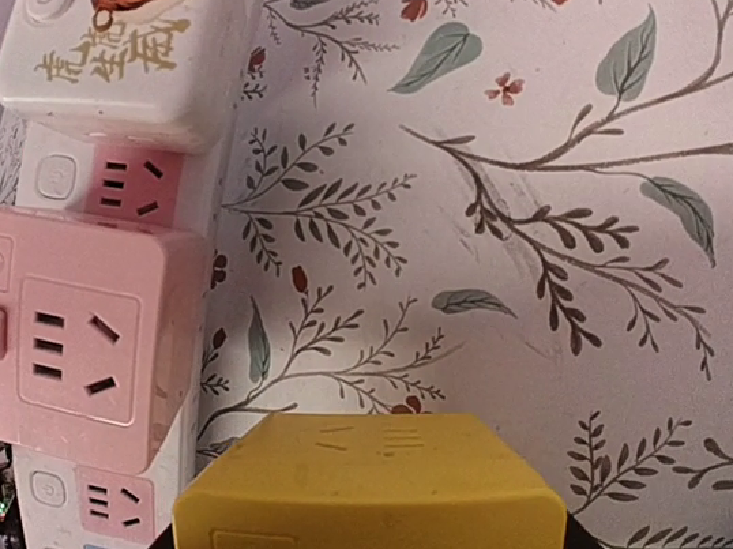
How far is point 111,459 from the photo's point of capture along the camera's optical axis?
95 mm

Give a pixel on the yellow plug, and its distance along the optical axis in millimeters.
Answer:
[367,503], 60 millimeters

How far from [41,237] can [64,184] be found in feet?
0.211

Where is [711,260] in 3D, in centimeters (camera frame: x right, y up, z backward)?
(8.6, 0.3, -9.4)

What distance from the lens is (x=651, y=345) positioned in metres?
0.101

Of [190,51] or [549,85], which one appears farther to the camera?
[549,85]

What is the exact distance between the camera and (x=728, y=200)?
92 mm

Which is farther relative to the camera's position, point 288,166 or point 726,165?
point 288,166

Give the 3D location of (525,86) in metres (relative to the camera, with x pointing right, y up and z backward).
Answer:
(0.047, 0.055, -0.123)

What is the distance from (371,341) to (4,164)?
55.4 cm

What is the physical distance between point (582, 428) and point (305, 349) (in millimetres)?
93

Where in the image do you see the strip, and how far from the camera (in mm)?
(53, 489), 145 mm

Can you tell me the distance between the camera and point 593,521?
0.103 meters

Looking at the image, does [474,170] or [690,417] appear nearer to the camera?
[690,417]

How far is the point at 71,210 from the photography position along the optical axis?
139mm

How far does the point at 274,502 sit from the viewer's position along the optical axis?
0.060 metres

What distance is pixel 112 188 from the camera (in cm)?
14.1

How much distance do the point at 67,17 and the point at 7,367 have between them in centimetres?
8.4

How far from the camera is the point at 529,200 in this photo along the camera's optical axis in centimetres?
12.1
